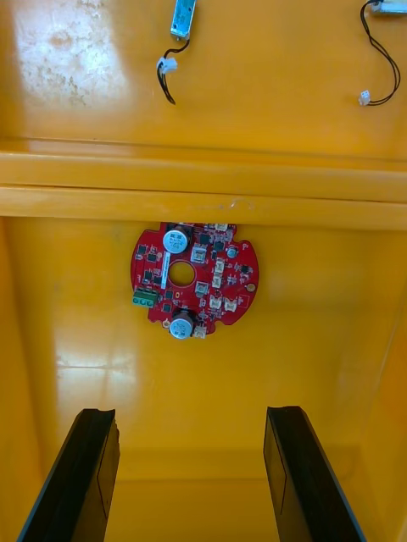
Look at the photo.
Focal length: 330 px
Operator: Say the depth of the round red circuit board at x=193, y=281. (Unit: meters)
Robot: 0.239 meters
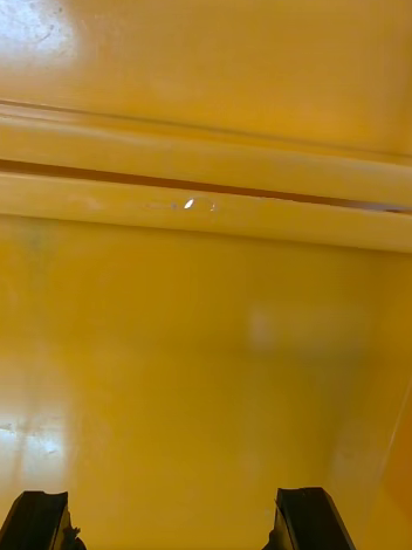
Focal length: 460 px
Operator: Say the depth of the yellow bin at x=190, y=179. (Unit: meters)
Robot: 0.167 meters
